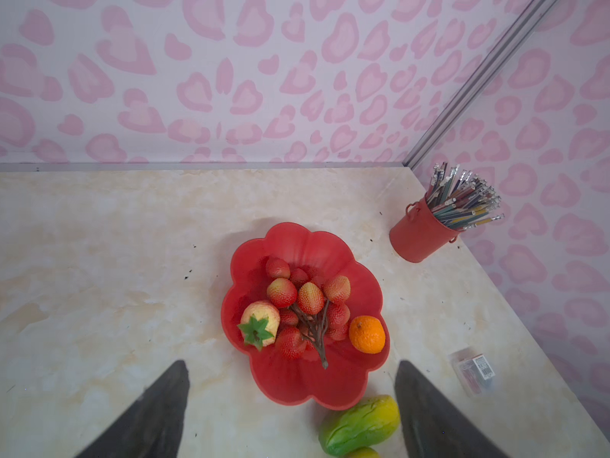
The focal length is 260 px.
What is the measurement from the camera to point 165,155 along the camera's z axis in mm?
482

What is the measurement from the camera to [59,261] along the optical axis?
12.65 inches

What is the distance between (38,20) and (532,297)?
987mm

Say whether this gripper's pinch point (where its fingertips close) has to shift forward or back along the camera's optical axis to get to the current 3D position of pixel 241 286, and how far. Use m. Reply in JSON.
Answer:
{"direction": "forward", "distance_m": 0.262}

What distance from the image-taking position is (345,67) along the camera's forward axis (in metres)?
0.497

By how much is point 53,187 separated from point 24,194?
0.112 ft

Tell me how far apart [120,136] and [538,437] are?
33.30 inches

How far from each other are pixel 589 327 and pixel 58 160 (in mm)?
1047

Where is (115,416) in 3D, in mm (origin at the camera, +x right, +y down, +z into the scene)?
(-205, 189, 265)

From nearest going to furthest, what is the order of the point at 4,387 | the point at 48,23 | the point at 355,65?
the point at 4,387, the point at 48,23, the point at 355,65

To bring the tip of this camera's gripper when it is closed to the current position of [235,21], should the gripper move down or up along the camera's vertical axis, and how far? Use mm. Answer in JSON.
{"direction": "up", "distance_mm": 334}

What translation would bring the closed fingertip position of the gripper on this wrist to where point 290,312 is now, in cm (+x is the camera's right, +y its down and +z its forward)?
(-1.5, 5.9, 26.4)

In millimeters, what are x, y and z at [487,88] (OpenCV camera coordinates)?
(442, -320, 652)

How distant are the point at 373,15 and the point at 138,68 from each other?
0.387 meters

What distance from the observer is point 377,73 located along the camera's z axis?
53.7cm

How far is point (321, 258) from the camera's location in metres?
0.453

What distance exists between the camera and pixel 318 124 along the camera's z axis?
0.579m

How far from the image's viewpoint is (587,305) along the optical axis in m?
0.558

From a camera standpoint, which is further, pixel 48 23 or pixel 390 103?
pixel 390 103

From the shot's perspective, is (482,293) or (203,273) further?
(482,293)

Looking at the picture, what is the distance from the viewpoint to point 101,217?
1.222ft

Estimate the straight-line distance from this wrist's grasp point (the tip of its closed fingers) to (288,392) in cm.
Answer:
24.7

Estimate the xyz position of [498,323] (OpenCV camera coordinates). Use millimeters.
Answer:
(403, 184, 563)

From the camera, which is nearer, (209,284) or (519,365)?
(209,284)

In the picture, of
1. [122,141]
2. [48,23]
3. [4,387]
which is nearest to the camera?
[4,387]

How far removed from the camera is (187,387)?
0.092 metres

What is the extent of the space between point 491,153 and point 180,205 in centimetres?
72.7
